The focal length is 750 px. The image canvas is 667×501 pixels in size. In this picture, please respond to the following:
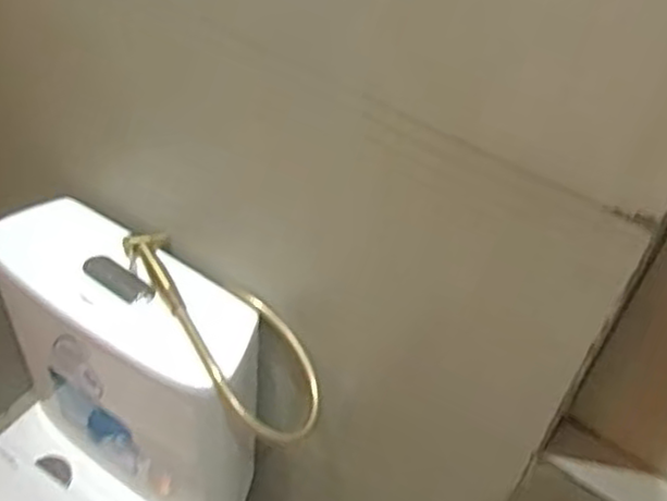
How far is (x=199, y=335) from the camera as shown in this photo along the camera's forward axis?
853 millimetres

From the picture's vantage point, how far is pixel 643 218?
1.768ft

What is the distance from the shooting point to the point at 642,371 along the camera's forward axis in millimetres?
699

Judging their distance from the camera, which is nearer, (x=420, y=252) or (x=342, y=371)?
(x=420, y=252)

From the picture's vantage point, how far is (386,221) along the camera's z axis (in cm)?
72.1

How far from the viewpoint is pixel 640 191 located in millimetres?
526

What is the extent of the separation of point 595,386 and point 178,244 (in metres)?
0.514

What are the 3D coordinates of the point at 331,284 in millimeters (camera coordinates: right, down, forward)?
(-3, 39, 852)

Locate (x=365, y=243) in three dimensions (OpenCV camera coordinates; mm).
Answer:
(32, -7, 768)

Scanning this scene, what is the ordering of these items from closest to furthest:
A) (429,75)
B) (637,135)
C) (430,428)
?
(637,135)
(429,75)
(430,428)

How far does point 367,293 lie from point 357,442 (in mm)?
239

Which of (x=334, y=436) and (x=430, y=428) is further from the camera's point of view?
(x=334, y=436)

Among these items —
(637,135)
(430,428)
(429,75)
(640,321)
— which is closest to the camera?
(637,135)

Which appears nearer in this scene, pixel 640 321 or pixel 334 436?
pixel 640 321

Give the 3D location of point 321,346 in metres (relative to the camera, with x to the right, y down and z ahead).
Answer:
(-0.015, 0.118, 0.923)

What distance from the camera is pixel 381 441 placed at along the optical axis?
934 mm

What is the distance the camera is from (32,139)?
1.261 metres

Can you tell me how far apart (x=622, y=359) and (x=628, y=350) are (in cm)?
1.4

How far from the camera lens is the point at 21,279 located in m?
0.883

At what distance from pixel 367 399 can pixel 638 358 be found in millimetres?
337

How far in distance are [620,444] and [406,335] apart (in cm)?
23.9

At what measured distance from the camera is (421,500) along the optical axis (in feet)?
3.051

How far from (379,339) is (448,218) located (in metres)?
0.235
